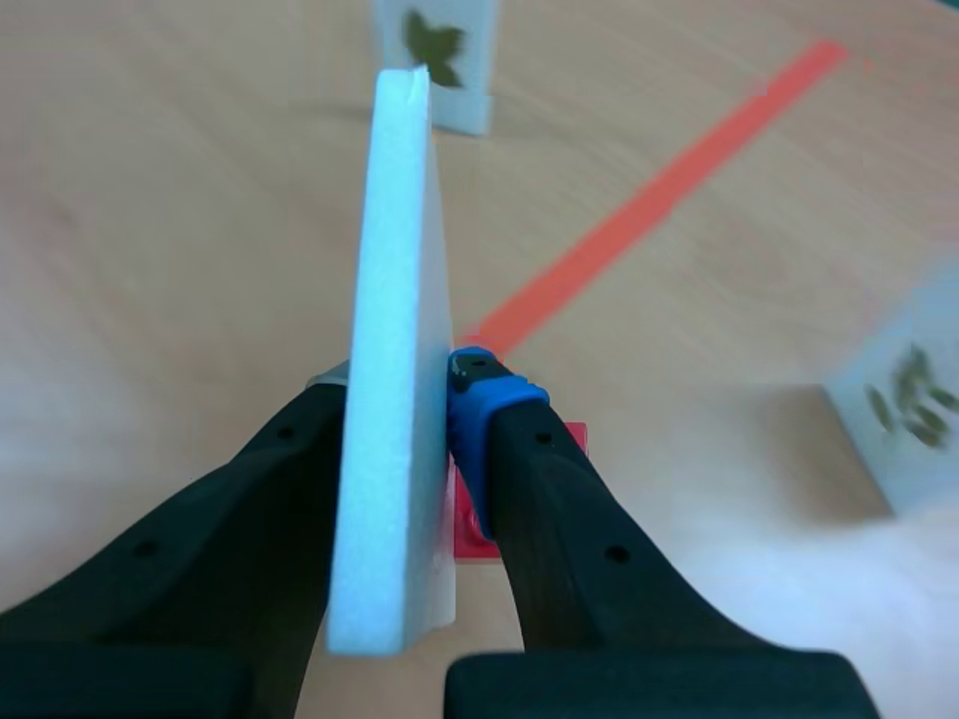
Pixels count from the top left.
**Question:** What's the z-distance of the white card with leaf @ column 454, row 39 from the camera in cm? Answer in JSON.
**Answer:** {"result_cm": 29.6}

